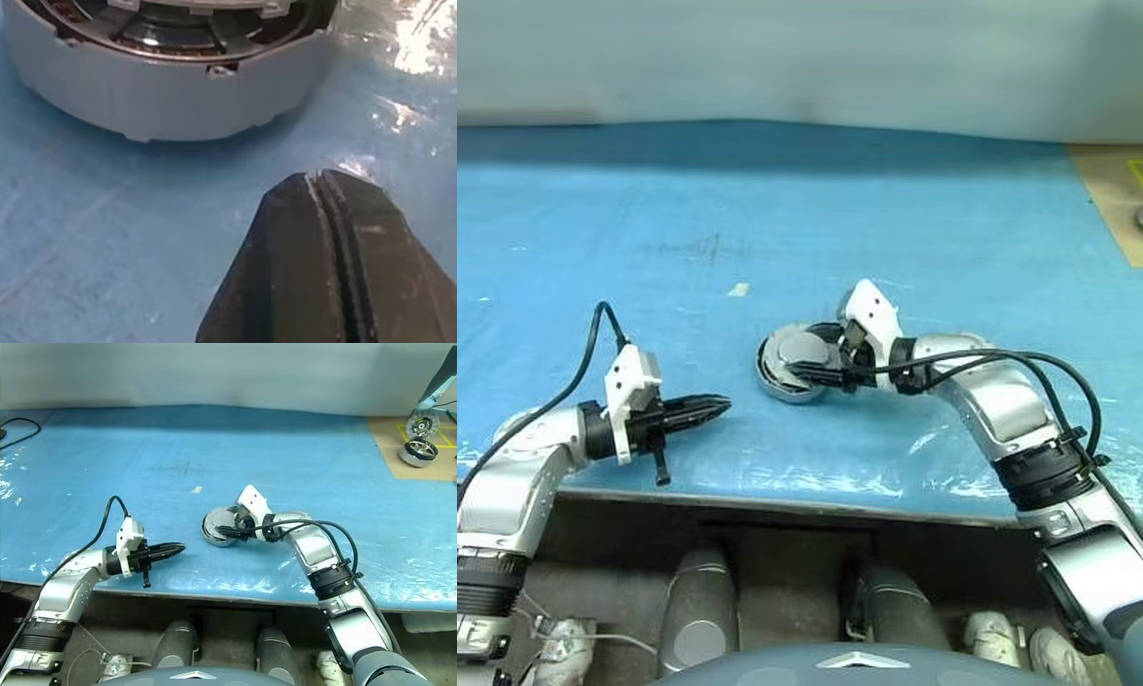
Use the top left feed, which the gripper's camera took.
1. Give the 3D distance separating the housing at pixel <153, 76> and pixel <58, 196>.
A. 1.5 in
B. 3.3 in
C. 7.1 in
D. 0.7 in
A
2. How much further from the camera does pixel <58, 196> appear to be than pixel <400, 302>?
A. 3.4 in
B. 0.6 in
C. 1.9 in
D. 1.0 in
A
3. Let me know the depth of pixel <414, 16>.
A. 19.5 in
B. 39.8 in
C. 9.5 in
C
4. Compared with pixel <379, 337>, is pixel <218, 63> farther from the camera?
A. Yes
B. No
A
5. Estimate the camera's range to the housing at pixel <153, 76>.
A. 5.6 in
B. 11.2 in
A
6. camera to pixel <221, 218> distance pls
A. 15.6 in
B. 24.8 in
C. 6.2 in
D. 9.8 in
C
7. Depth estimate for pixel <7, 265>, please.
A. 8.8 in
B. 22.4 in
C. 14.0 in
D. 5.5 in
D
